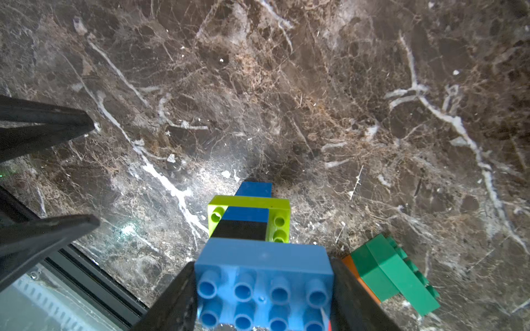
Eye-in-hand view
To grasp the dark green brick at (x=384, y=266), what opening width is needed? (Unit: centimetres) 2.0
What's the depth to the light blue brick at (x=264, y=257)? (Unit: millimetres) 90
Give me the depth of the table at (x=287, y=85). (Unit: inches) 6.9
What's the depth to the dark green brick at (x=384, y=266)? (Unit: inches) 6.5
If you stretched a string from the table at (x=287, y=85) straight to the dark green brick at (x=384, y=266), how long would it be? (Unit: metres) 0.176
